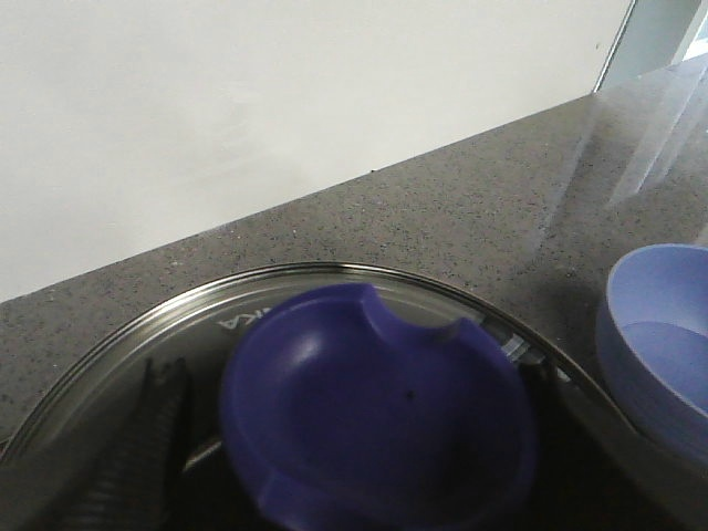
The extra depth of the spot at pixel (115, 41) over the spot at pixel (601, 423) is 208 mm.
In this image, the depth of the spot at pixel (545, 18) is roughly 523 mm.
The depth of the spot at pixel (534, 440) is 94 mm.
For the spot at pixel (60, 293) versus the spot at pixel (214, 423), the deeper object is the spot at pixel (60, 293).
The depth at the spot at pixel (249, 151) is 396 mm.
